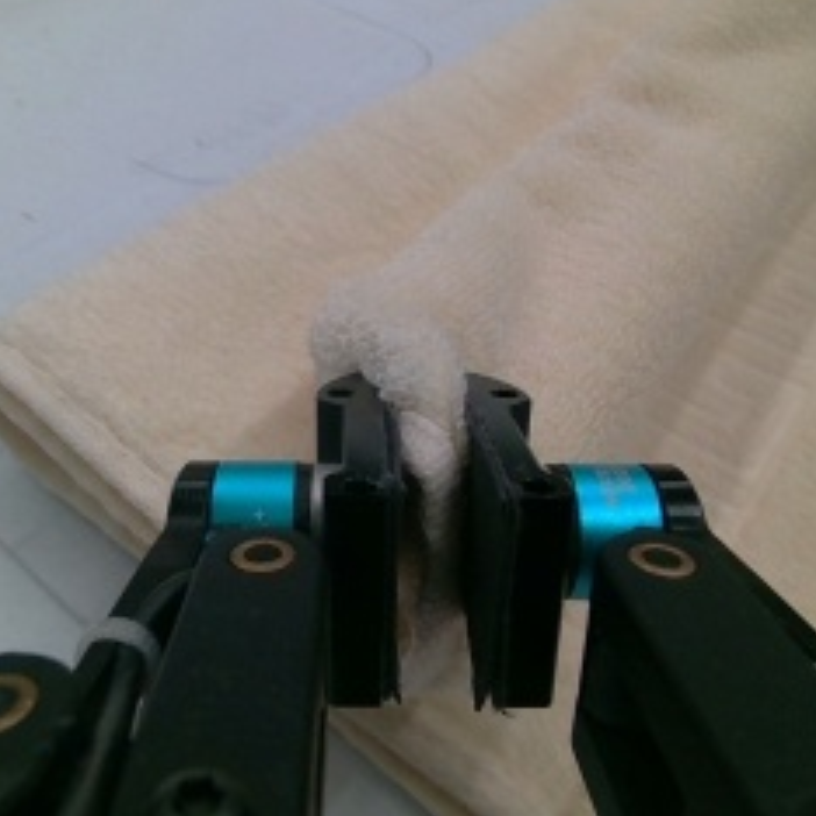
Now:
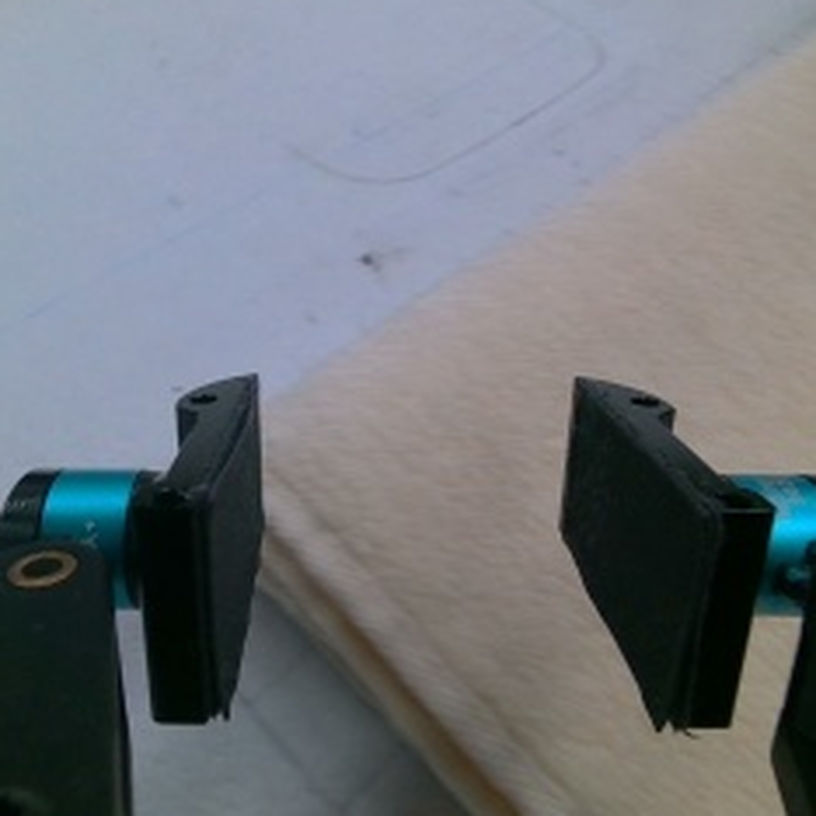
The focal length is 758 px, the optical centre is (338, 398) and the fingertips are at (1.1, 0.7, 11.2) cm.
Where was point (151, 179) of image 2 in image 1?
[6, 200]
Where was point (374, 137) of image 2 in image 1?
[216, 146]
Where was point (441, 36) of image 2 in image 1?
[283, 56]
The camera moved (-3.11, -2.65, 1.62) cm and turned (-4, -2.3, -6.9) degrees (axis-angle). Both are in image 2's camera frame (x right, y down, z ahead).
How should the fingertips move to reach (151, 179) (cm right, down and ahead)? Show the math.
Same point in image 1: (6, 200)
Lens distortion: small
Without the rotation = (6, 200) rotated by (4, 2.3, 6.9) degrees = (64, 109)
Shift in x = 64 - 151 = -87 px
Pixels from centre = 64 - 338 = -274 px
Depth = (focal length · move right - pixels from centre · move ahead) / shift = (758 · (-3.11) - (-274) · 1.62) / (-87) = (-2357.38 - (-443.88)) / (-87) = -1913.5 / (-87) = 22.0 cm
Right of the camera = (x - centre x) · depth / focal length = (151 - 338) · 22.0 / 758 = -5.4 cm
Down from the camera = (y - centre y) · depth / focal length = (179 - 398) · 22.0 / 758 = -6.4 cm
Offset = (right, down, depth) - fingertips = (-5.4, -6.4, 22.0) - (1.1, 0.7, 11.2) = (-6.5, -7.1, 10.8) cm
Between the fingers? no
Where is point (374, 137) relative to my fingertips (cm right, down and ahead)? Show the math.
Same point in image 1: (216, 146)
Lens distortion: small
Without the rotation = (216, 146) rotated by (4, 2.3, 6.9) degrees = (279, 76)
Shift in x = 279 - 374 = -95 px
Pixels from centre = 279 - 338 = -59 px
Depth = (focal length · move right - pixels from centre · move ahead) / shift = (758 · (-3.11) - (-59) · 1.62) / (-95) = (-2357.38 - (-95.58)) / (-95) = -2261.8 / (-95) = 23.8 cm
Right of the camera = (x - centre x) · depth / focal length = (374 - 338) · 23.8 / 758 = 1.1 cm
Down from the camera = (y - centre y) · depth / focal length = (137 - 398) · 23.8 / 758 = -8.2 cm
Offset = (right, down, depth) - fingertips = (1.1, -8.2, 23.8) - (1.1, 0.7, 11.2) = (0.0, -8.9, 12.6) cm
Between the fingers? no
